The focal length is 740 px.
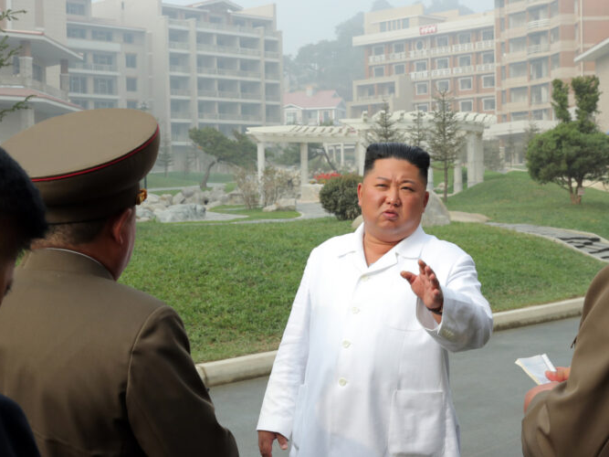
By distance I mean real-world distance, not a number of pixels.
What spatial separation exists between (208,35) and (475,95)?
85.5ft

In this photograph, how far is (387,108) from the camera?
1151 inches

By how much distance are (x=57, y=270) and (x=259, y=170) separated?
91.3ft

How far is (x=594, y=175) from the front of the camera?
22.4 meters

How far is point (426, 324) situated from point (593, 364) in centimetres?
93

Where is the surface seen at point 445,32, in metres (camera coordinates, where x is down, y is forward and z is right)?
(-19.05, 71.68, 13.67)

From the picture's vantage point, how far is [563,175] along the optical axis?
898 inches

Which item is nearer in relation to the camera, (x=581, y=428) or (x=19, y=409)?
(x=19, y=409)

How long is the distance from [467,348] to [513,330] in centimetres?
626

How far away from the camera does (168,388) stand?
5.43ft

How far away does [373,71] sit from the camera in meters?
75.6

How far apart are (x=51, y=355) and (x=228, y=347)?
18.8 feet

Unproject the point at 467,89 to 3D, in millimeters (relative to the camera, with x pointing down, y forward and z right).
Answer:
(-13239, 69946, 15439)

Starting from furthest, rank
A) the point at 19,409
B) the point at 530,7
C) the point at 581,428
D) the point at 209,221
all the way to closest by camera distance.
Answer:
the point at 530,7
the point at 209,221
the point at 581,428
the point at 19,409

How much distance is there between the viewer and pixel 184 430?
66.2 inches

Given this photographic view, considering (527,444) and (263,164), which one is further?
(263,164)

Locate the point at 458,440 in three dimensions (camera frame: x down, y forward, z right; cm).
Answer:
(78, 272, 57)

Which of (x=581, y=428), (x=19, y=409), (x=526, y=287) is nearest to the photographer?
(x=19, y=409)

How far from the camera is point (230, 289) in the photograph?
30.4 ft

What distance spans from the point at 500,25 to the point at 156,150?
64.3m

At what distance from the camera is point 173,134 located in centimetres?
6827

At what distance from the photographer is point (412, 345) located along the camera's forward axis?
8.95ft

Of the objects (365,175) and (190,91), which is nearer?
(365,175)
